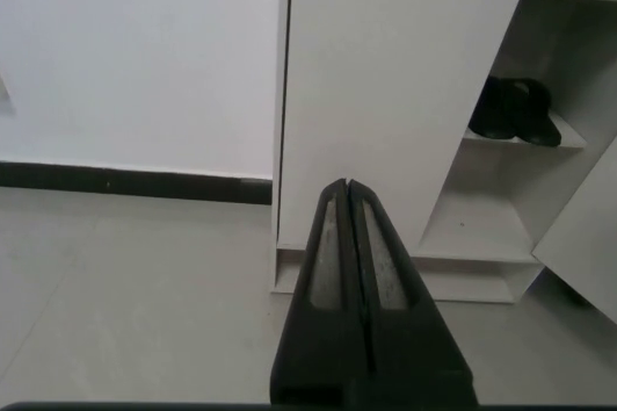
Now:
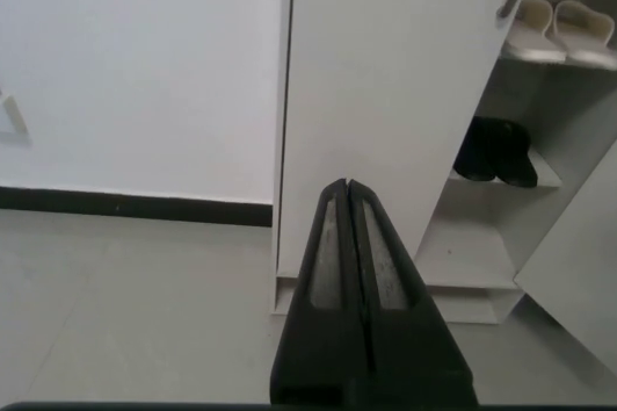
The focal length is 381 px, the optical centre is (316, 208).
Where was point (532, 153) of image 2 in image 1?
[552, 114]
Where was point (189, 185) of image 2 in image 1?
[183, 158]
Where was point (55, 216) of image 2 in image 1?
[40, 193]
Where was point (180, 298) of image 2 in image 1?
[173, 276]
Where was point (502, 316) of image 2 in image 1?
[518, 294]
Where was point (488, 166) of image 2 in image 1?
[507, 123]
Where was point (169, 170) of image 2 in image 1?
[162, 141]
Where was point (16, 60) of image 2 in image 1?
out of view
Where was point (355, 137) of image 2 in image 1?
[365, 78]
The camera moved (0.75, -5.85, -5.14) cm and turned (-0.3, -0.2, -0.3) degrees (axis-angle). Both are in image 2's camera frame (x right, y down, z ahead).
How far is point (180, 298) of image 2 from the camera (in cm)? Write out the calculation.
In image 1: (173, 276)
Lens distortion: small
Without the rotation = (173, 276) rotated by (0.3, 0.2, 0.3) degrees = (174, 273)
Shift in y = 273 - 298 = -25 px
Pixels from centre = 273 - 208 = 65 px
Depth = (focal length * move down - pixels from centre * move ahead) / shift = (381 * (-5.85) - 65 * (-5.14)) / (-25) = (-2228.85 - (-334.1)) / (-25) = -1894.75 / (-25) = 75.8 cm
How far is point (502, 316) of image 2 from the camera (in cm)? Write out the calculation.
In image 1: (518, 294)
Lens distortion: small
Without the rotation = (518, 294) rotated by (0.3, 0.2, 0.3) degrees = (519, 293)
Shift in y = 293 - 316 = -23 px
Pixels from centre = 293 - 208 = 85 px
Depth = (focal length * move down - pixels from centre * move ahead) / shift = (381 * (-5.85) - 85 * (-5.14)) / (-23) = (-2228.85 - (-436.9)) / (-23) = -1791.95 / (-23) = 77.9 cm
